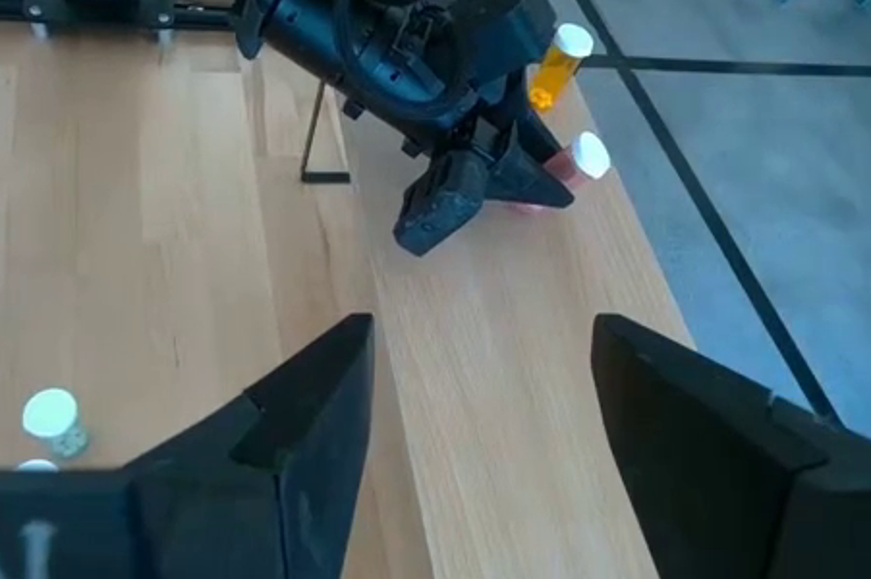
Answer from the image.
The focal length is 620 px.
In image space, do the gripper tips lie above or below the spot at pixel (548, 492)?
Above.
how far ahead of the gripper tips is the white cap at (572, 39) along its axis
35.9cm.
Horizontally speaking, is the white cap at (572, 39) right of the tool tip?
Yep
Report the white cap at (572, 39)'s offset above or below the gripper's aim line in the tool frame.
4.0cm up.
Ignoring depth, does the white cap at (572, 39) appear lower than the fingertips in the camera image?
Nope.
